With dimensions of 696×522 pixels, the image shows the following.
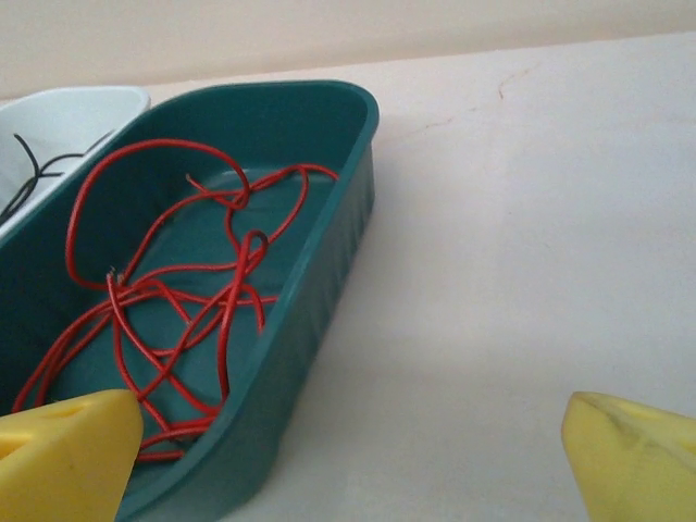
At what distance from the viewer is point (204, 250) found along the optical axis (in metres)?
0.267

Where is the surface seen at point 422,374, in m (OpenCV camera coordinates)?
(0.034, 0.050, 0.188)

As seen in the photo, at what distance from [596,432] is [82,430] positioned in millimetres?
97

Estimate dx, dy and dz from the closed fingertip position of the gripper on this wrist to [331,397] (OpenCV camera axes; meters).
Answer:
(-0.008, 0.027, 0.095)

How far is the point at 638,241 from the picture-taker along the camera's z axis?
212 mm

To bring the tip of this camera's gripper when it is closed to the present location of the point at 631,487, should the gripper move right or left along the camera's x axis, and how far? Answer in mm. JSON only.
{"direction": "right", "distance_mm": 48}

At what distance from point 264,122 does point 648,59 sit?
11.52 inches

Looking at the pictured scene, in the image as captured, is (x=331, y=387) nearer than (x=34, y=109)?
Yes

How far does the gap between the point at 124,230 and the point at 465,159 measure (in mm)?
223

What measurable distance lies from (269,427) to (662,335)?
6.54 inches

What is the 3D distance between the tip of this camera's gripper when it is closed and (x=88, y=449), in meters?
0.051

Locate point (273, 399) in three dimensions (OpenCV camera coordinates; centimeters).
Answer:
(-2.6, 5.1, 15.6)

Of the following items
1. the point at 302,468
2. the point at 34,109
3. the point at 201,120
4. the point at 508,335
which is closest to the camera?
the point at 302,468

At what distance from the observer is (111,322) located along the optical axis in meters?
0.240

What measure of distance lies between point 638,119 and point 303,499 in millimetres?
300

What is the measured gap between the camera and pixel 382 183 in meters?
0.283

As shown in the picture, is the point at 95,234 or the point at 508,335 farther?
the point at 95,234

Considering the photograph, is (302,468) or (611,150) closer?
(302,468)

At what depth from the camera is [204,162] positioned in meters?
0.305

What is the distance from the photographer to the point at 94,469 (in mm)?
80

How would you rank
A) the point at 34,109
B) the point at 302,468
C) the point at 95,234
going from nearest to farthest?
the point at 302,468 → the point at 95,234 → the point at 34,109

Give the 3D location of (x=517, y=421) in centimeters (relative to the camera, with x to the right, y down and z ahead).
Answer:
(6.7, 6.3, 16.7)

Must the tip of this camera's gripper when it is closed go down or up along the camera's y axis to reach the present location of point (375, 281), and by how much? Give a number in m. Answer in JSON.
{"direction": "up", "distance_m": 0.023}

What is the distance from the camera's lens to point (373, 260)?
239mm

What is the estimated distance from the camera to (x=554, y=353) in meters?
0.182

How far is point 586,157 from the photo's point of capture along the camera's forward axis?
10.27 inches

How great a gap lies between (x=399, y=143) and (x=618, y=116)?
5.73 inches
